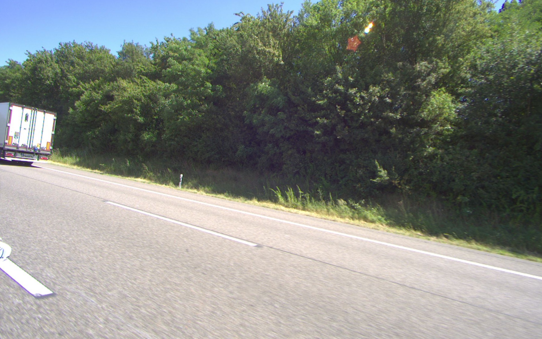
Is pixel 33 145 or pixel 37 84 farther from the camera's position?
pixel 37 84

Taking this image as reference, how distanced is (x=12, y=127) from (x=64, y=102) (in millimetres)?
27960

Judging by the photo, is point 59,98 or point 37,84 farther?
point 59,98

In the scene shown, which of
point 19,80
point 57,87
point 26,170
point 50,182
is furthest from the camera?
point 19,80

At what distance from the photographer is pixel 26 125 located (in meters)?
18.1

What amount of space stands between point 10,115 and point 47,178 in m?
7.45

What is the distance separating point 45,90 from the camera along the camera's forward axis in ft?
126

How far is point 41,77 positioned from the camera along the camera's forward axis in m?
38.2

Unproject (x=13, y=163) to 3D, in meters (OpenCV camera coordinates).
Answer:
(-19.80, -0.97, 21.33)

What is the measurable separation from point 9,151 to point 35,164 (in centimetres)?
334

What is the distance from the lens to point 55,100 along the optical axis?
38.5 metres

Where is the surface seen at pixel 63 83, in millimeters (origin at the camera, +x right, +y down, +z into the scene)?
(-28919, -12509, 38627)

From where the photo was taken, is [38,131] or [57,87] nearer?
[38,131]

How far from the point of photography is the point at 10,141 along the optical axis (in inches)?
690

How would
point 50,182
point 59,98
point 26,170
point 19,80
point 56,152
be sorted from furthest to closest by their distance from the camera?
point 19,80 → point 59,98 → point 56,152 → point 26,170 → point 50,182

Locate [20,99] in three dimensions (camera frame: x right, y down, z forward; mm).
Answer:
(-39297, -11698, 43533)

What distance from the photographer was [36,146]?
1868 cm

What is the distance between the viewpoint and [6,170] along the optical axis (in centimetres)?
1559

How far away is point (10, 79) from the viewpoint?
48939 mm

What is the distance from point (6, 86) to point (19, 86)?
4.69 m

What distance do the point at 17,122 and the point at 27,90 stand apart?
95.5ft

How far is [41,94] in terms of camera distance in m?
39.6

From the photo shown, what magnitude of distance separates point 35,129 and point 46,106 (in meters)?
26.9
